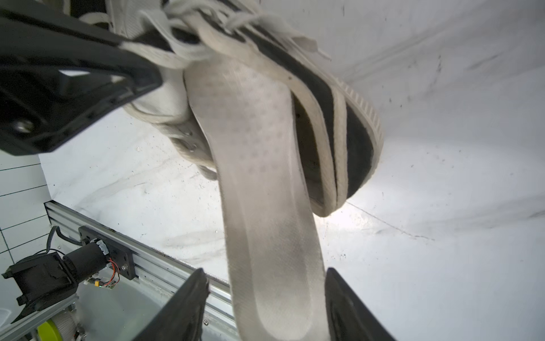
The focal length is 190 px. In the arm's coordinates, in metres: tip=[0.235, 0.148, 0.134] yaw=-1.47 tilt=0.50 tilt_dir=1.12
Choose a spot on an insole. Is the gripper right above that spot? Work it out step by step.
Insole: pixel (241, 104)
Spot straight below the gripper: (314, 198)
Offset right in the image ≈ -0.036 m
Offset up in the image ≈ 0.082 m
Image right, in the arm's axes = (cos(yaw), sin(yaw)) = (cos(-1.47), sin(-1.47)) = (0.101, -0.995)
Image up, in the arm's axes = (-sin(yaw), cos(yaw)) = (0.995, 0.101)
Move = offset right × image right + offset up × image up = -0.036 × (0.101, -0.995) + 0.082 × (0.995, 0.101) = (0.078, 0.044) m
Target = tip + move = (0.235, 0.148) + (0.078, 0.044) = (0.313, 0.192) m
Length of the move = √(0.078² + 0.044²) = 0.090 m
Lined up (within 0.02 m)? 0.090 ≥ 0.02, so no
